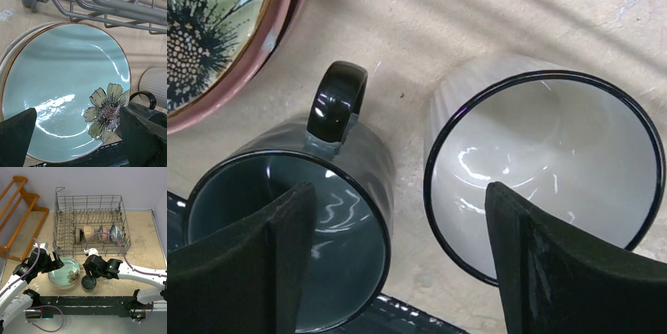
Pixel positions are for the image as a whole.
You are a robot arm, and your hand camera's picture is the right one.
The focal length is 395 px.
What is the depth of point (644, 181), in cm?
15.0
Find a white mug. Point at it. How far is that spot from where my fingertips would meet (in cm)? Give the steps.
Where the fingertips would meet: at (400, 190), depth ≈ 15.0 cm
White mug: at (548, 162), depth ≈ 24.3 cm
Forward = object depth − fingertip depth = 24.3 − 15.0 = 9.3 cm
Right of the fingertips ≈ 9.0 cm
Down from the fingertips ≈ -0.7 cm
Straight-line distance = √(forward² + right² + down²) = √(9.3² + 9.0² + (-0.7)²) = 13.0 cm
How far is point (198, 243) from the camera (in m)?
0.089
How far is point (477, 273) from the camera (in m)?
0.156
